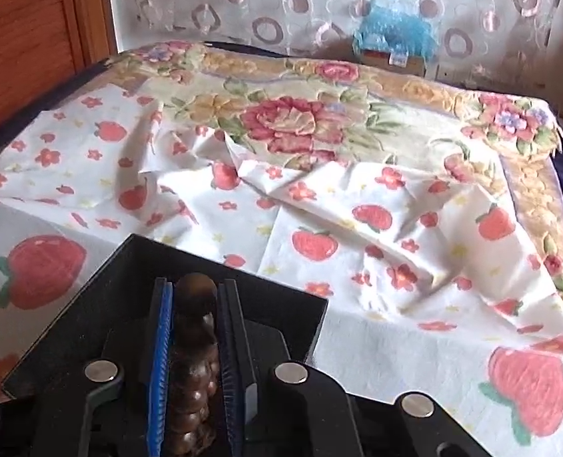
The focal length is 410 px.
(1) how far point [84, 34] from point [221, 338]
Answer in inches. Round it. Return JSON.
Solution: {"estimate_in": 53}
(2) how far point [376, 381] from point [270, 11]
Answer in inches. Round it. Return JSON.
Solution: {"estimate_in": 76}
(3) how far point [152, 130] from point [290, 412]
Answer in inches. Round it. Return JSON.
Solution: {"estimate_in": 35}
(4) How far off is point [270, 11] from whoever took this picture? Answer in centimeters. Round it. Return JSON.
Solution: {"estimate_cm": 180}
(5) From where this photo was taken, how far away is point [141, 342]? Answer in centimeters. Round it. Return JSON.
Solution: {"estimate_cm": 9}
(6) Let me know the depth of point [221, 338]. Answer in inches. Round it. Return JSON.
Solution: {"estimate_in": 4}
